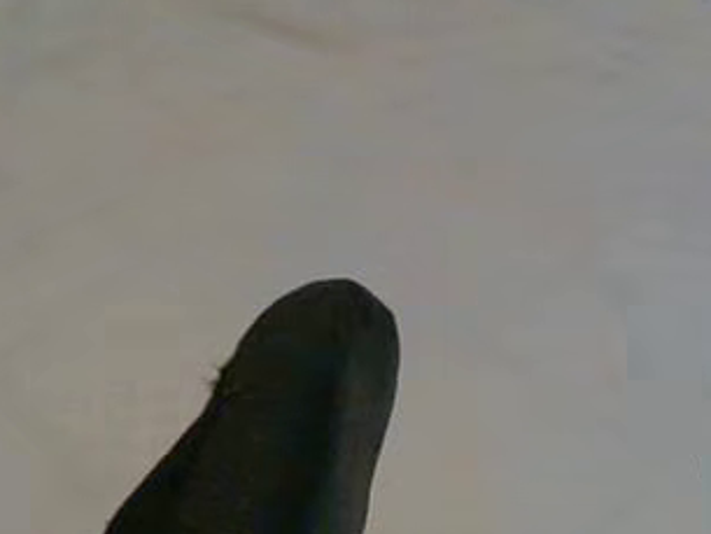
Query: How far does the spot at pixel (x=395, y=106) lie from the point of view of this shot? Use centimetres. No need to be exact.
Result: 53 centimetres.
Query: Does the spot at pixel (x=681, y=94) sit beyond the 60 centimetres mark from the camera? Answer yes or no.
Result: No.
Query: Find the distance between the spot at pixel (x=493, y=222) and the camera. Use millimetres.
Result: 430 millimetres.
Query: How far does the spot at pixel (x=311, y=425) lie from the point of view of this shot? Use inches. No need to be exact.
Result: 3 inches.
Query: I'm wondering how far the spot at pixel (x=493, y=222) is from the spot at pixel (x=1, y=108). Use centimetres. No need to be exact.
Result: 32 centimetres.
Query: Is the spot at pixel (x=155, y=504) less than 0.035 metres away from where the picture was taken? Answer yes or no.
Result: No.
